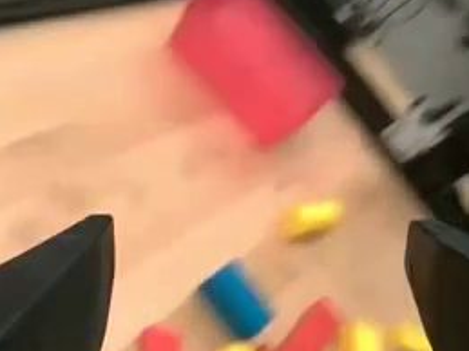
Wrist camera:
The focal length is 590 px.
Prompt: The blue block at (227, 288) width (millimetres)? Answer in a sentence.
Response: The blue block at (227, 288) measures 38 mm across.

Prompt: Estimate depth: the blue block at (227, 288). Answer in millimetres. Answer in a sentence.
Response: The blue block at (227, 288) lies at roughly 492 mm from the camera.

Prompt: What's the span of the blue block at (227, 288) along its longest direction (millimetres)? Answer in a sentence.
Response: Measured end to end, the blue block at (227, 288) is approximately 59 mm.

Prompt: How much distance separates the camera from the red block at (214, 35) (millimetres)? Answer in a sentence.
Response: The photo places the red block at (214, 35) at a depth of 627 mm.

